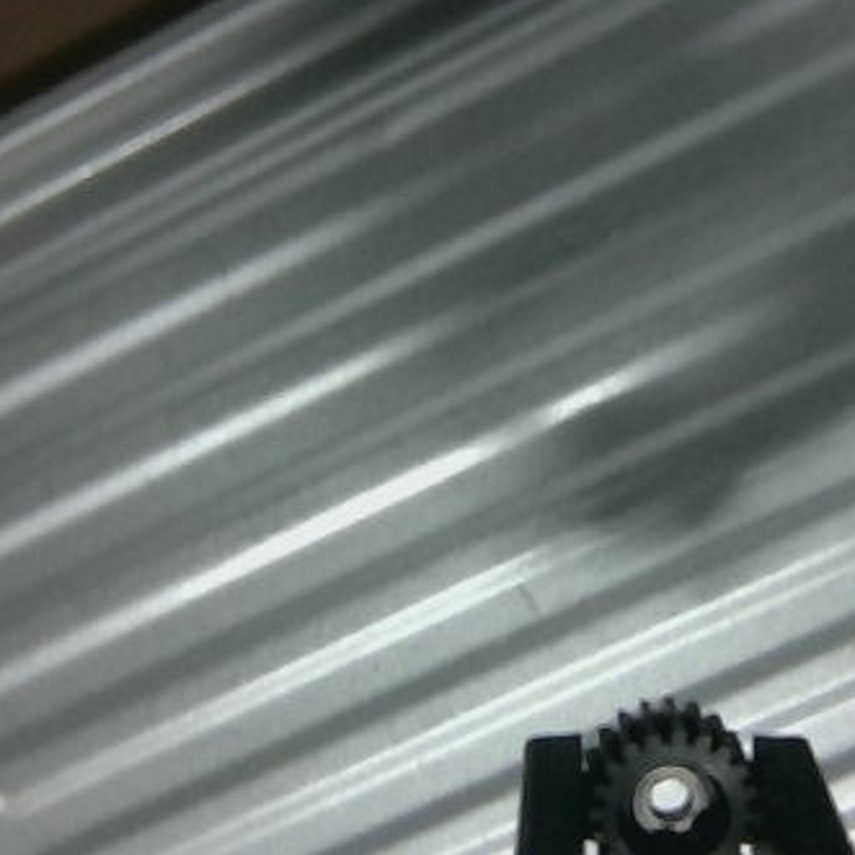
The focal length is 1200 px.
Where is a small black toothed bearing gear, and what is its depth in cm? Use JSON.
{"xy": [672, 814], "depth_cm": 14.7}
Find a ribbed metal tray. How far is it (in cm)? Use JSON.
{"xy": [765, 259], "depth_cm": 20.5}
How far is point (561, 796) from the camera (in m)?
0.14
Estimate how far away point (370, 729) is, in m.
0.22
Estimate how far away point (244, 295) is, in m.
0.21
